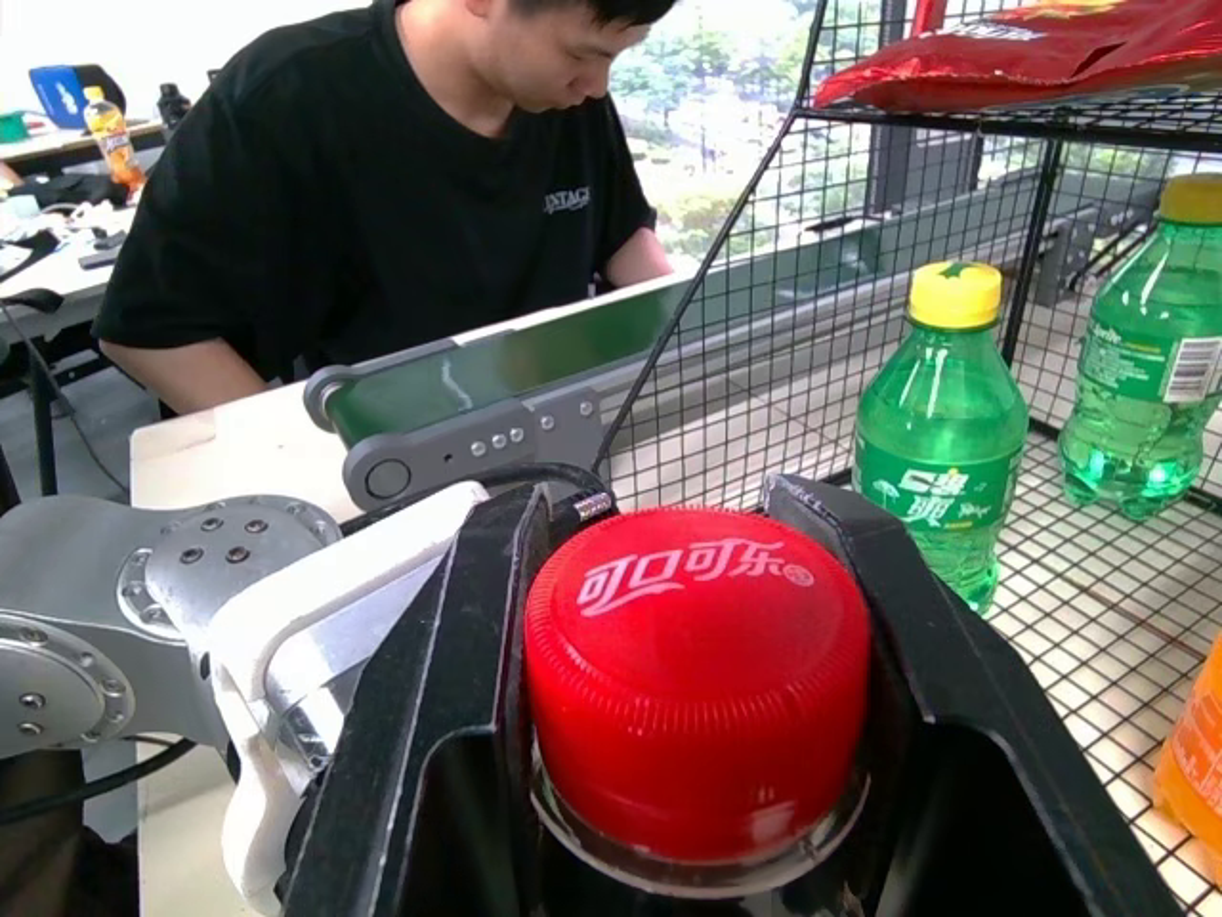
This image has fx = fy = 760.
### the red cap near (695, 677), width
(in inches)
About 1.1 inches across.

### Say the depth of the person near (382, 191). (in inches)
Looks like 28.0 inches.

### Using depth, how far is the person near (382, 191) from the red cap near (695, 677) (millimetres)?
My estimate is 736 millimetres.

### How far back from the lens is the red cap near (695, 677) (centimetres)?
Approximately 5.9 centimetres.

